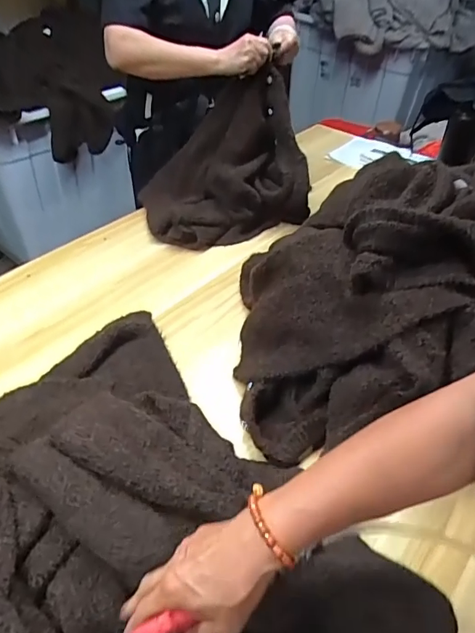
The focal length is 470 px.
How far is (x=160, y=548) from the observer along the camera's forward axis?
0.446 meters

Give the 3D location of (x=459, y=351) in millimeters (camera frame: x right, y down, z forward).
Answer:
(276, 44, 593)

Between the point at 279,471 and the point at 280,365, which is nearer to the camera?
the point at 279,471

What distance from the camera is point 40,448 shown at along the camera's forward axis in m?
0.526

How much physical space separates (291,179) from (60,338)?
0.565m

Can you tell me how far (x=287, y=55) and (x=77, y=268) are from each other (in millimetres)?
643

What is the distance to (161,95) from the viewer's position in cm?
103.1

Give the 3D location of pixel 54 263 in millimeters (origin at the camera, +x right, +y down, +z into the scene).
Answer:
(-364, -104, 933)

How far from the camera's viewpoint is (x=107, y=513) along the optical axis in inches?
18.42

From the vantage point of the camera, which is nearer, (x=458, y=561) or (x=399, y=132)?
(x=458, y=561)

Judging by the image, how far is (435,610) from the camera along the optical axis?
44.9 cm

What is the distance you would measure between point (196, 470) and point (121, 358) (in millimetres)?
296

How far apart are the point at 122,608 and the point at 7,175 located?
53.97 inches

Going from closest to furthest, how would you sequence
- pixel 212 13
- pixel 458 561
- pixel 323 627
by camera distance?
pixel 323 627 → pixel 458 561 → pixel 212 13

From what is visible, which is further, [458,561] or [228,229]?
[228,229]

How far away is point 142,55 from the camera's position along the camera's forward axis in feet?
3.051

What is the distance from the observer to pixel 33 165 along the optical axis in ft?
4.769

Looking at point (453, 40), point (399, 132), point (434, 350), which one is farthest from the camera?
point (453, 40)

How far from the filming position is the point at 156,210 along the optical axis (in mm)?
1083

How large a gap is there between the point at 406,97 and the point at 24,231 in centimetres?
207.6

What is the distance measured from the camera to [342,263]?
26.61 inches

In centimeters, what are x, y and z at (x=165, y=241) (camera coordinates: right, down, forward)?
(-15.3, -15.8, 100.1)

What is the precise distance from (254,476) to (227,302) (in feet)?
1.254
